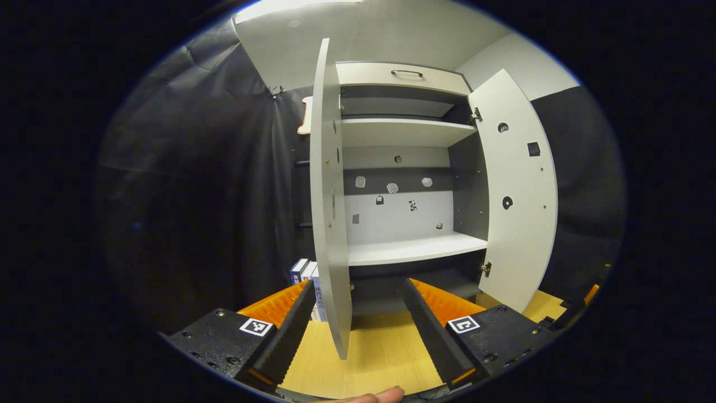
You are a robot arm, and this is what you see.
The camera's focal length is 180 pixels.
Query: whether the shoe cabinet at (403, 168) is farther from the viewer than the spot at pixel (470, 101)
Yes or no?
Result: yes
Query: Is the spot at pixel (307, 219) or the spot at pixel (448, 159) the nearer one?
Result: The spot at pixel (448, 159) is closest.
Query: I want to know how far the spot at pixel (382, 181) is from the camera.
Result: Its depth is about 70.0 centimeters.
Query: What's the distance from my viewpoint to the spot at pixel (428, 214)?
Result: It's roughly 71.1 centimeters from the lens.
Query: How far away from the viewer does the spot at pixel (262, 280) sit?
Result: It's about 66.8 centimeters away.
